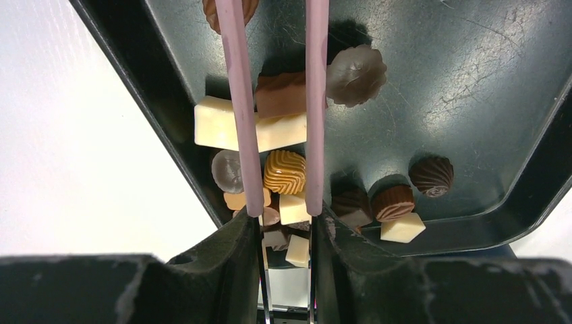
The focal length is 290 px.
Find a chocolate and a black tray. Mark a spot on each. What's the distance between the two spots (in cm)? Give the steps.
Chocolate: at (432, 173), depth ≈ 19.7 cm
Black tray: at (469, 106), depth ≈ 17.1 cm
Offset in the image plane ≈ 4.2 cm
Depth offset = 19.7 − 17.1 = 2.6 cm
Straight-line distance = √(offset in the image plane² + depth offset²) = √(4.2² + 2.6²) = 4.9 cm
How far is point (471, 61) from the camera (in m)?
0.151
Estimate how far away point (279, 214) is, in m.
0.215
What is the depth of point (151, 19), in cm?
13.4
